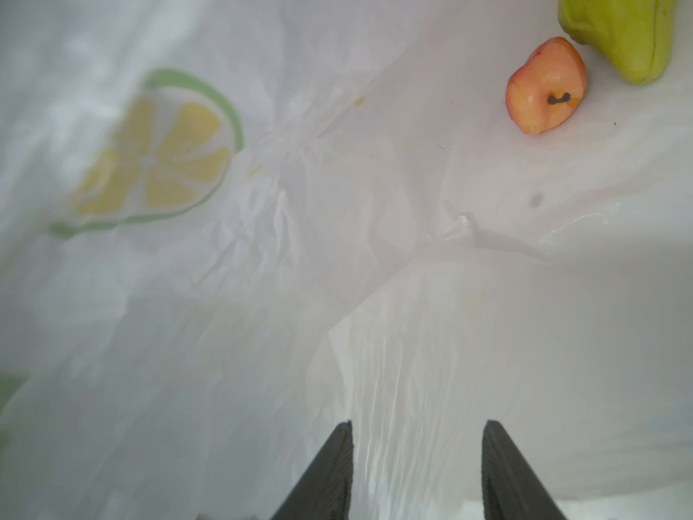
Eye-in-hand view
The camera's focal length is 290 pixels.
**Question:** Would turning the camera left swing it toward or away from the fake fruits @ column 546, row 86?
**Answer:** away from

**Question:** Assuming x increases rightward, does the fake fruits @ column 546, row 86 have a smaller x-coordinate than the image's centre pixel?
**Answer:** no

